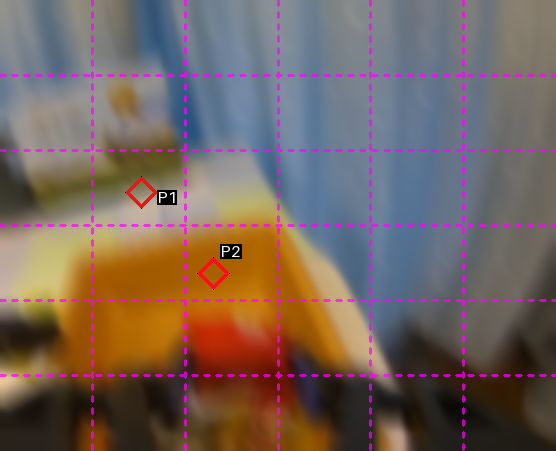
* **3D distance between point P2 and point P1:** 30.3 centimeters.
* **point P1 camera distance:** 60.4 centimeters.
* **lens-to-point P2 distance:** 37.4 centimeters.
